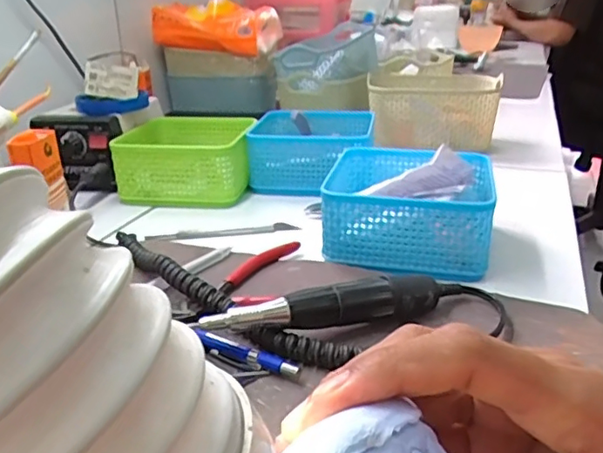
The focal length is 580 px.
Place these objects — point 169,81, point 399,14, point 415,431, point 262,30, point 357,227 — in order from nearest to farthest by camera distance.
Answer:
point 415,431, point 357,227, point 262,30, point 169,81, point 399,14

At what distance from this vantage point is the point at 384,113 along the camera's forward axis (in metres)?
0.740

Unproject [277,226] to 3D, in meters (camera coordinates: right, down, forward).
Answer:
(-0.022, 0.000, 0.527)

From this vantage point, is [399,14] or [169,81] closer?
[169,81]

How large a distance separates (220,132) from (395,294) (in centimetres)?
36.6

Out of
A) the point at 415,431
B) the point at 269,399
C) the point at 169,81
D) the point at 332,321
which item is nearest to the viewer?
the point at 415,431

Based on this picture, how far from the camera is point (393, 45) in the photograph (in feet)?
4.844

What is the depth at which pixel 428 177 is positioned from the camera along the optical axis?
48.0 cm

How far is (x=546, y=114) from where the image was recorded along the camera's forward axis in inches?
37.79

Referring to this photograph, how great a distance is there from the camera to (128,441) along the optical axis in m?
0.095

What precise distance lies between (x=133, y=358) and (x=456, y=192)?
0.380 metres

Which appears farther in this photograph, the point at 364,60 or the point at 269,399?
the point at 364,60

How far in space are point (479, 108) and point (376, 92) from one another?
126 millimetres

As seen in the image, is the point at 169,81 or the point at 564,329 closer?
the point at 564,329

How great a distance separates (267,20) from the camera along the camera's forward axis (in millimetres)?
794

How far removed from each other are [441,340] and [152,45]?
782 millimetres

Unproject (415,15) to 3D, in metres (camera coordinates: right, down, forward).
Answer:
(0.337, -0.627, 1.719)

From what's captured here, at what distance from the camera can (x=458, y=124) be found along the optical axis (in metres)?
0.728

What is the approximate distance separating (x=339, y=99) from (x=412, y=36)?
1.123 metres

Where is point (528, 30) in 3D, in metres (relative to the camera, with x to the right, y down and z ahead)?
(0.724, -0.626, 1.848)

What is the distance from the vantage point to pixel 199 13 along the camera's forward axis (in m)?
0.802

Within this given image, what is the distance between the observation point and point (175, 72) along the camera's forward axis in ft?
2.833

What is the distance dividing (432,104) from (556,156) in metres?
0.171
